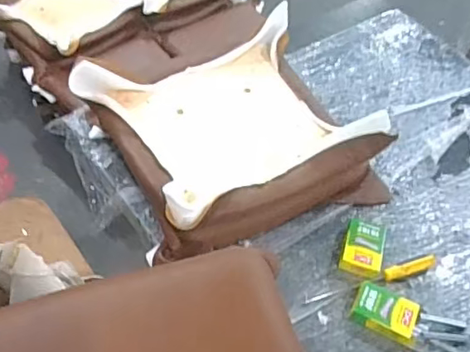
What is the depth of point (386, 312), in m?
1.009
